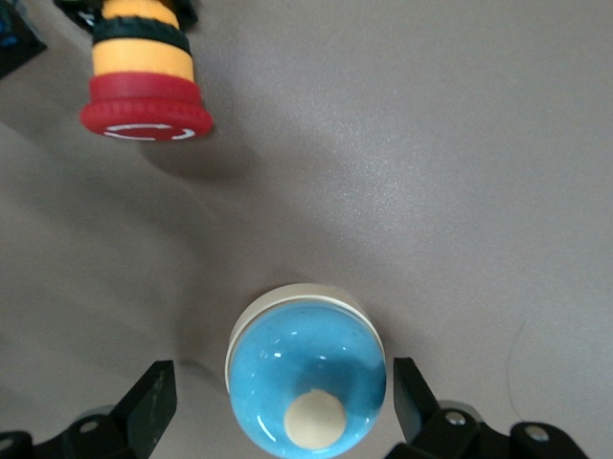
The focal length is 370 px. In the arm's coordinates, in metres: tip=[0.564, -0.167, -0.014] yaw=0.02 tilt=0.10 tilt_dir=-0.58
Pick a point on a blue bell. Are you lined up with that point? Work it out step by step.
Blue bell: pixel (306, 382)
Where the gripper would land: (284, 365)
Gap right in the image ≈ 0.006 m
Gap up in the image ≈ 0.018 m, after correcting for the viewing angle (in raw pixels, the point is below the landing spot)
Image right, in the arm's axes = (cos(yaw), sin(yaw)) = (cos(0.02), sin(0.02)) = (1.000, 0.020)
Image up, in the arm's axes = (-sin(yaw), cos(yaw)) = (-0.020, 1.000)
Move = gap right × image right + gap up × image up = 0.006 × (1.000, 0.020) + 0.018 × (-0.020, 1.000) = (0.006, 0.018) m
New position = tip + move = (0.564, -0.167) + (0.006, 0.018) = (0.570, -0.149) m
Length of the move = √(0.006² + 0.018²) = 0.019 m
Lined up (within 0.02 m)? 0.019 < 0.02, so yes
